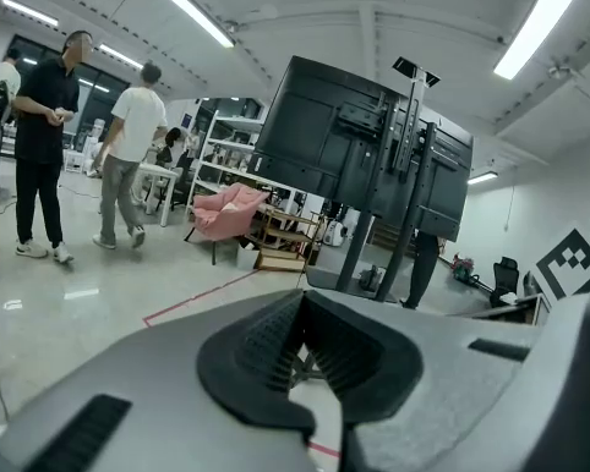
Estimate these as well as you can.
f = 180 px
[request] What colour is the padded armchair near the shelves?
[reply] Pink
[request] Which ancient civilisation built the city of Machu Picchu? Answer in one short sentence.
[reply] The Inca civilisation built Machu Picchu.
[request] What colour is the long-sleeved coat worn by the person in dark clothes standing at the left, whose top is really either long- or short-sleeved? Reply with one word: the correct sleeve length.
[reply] Short
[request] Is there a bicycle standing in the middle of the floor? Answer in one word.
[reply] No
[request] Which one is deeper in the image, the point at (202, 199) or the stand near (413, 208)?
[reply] I think the point at (202, 199).
